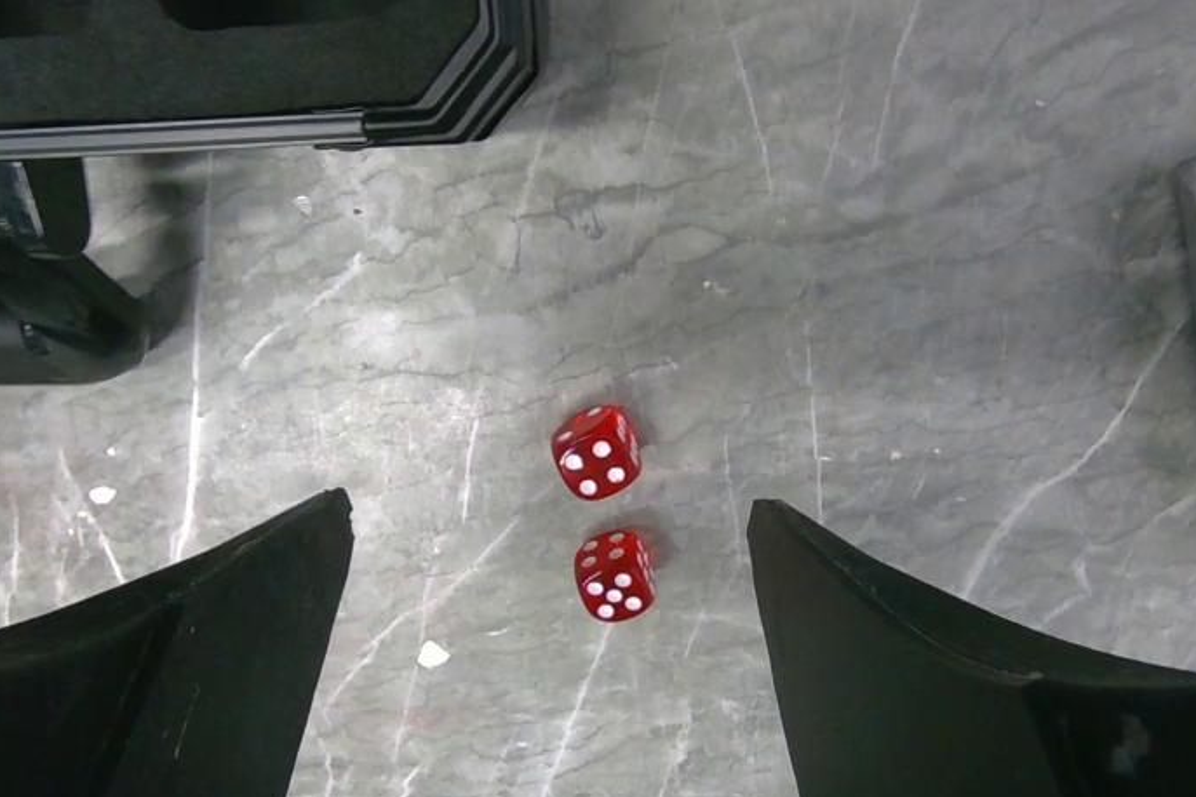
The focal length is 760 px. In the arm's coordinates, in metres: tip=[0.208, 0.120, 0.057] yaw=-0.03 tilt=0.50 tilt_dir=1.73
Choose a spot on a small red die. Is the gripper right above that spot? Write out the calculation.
Small red die: pixel (596, 444)
Spot straight below the gripper: (567, 438)
Error right in the image ≈ 0.006 m
Error up in the image ≈ -0.002 m
Image right, in the arm's axes = (cos(yaw), sin(yaw)) = (cos(-0.03), sin(-0.03)) = (1.000, -0.030)
Image up, in the arm's axes = (-sin(yaw), cos(yaw)) = (0.030, 1.000)
Move = error right × image right + error up × image up = 0.006 × (1.000, -0.030) + (-0.002) × (0.030, 1.000) = (0.006, -0.002) m
Goal = tip + move = (0.208, 0.120) + (0.006, -0.002) = (0.214, 0.118) m
Distance to move = √(0.006² + (-0.002)²) = 0.006 m
Lined up (within 0.02 m)? 0.006 < 0.02, so yes
